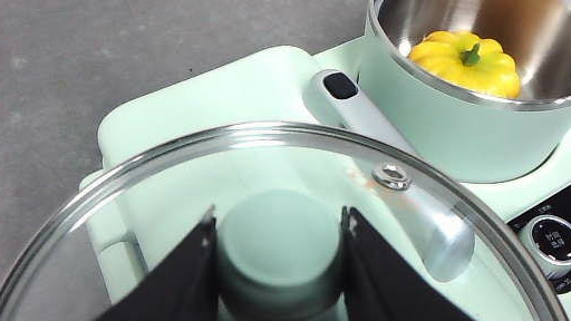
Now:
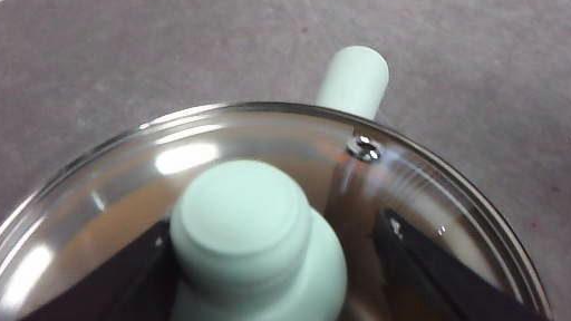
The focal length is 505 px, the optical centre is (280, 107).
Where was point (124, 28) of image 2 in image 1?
out of view
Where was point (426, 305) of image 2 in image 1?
on the gripper
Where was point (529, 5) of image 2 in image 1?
out of view
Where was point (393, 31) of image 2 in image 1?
out of view
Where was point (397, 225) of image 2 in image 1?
on the gripper
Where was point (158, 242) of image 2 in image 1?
on the gripper
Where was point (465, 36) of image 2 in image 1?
out of view
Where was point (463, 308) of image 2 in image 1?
on the gripper
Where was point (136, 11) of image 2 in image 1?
out of view
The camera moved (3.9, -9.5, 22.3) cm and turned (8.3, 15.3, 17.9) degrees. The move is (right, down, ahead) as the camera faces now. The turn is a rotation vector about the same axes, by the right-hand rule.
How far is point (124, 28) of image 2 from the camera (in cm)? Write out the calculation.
Match in image 1: out of view, so can't triangulate
Estimated depth ≈ 49.2 cm
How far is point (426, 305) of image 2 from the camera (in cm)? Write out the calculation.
Match in image 1: it moves with the camera, so can't triangulate
Estimated depth ≈ 8.9 cm
